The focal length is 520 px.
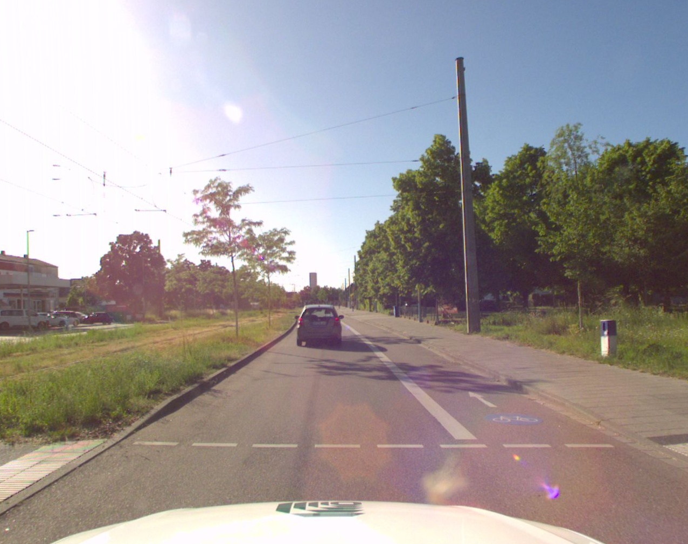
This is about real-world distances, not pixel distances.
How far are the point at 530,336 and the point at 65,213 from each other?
19100mm

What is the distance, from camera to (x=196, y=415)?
715 cm

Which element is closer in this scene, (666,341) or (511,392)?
(511,392)

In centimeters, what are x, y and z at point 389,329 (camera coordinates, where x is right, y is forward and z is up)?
(244, 2974, -326)

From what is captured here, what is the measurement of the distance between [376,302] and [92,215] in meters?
48.0

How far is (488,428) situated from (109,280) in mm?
71442

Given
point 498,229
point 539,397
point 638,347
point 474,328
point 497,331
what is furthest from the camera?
point 498,229

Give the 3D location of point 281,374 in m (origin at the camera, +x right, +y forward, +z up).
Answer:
(-1.44, 11.49, -2.28)

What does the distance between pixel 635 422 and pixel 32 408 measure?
7821 mm

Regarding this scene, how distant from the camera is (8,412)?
673 cm

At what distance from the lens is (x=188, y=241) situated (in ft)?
58.7

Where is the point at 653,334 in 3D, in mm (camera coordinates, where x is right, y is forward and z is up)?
(8168, 14430, -1665)

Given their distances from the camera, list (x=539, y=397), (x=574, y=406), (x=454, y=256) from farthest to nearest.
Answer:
(x=454, y=256), (x=539, y=397), (x=574, y=406)

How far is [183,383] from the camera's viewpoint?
9.32 m

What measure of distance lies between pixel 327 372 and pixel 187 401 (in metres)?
4.29

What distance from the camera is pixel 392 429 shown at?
648 cm

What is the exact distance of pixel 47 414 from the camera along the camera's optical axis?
21.3 feet

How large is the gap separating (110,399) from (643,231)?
27.0 metres

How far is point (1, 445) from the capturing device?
556 centimetres

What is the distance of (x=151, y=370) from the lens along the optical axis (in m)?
9.48

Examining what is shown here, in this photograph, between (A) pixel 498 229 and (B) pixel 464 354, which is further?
(A) pixel 498 229

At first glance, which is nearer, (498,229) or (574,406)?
(574,406)

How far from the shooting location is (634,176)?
37272 millimetres
